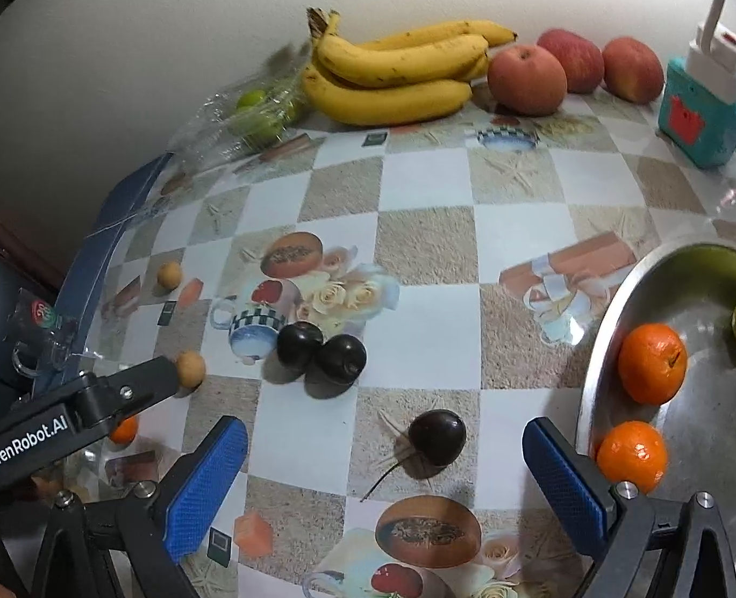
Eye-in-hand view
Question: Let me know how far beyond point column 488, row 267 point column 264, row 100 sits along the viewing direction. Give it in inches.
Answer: 5.1

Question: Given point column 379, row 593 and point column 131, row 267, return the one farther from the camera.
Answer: point column 131, row 267

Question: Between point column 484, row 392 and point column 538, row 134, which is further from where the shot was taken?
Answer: point column 538, row 134

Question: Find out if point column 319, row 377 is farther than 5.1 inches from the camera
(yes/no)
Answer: Yes.

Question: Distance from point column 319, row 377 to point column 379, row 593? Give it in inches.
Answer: 5.1

